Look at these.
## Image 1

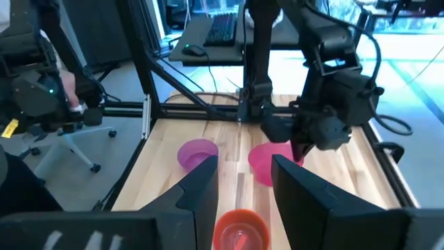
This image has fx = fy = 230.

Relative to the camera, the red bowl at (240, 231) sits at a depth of 19.4 in.
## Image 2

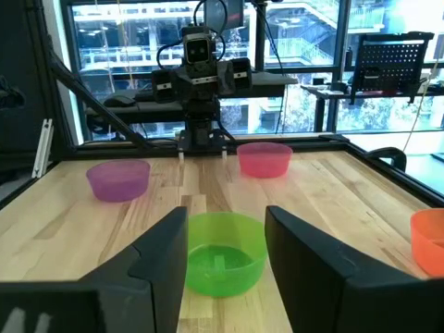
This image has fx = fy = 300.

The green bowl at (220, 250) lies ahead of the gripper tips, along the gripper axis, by 9.1 in.
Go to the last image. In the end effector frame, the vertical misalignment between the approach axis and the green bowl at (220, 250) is 7.2 in down.
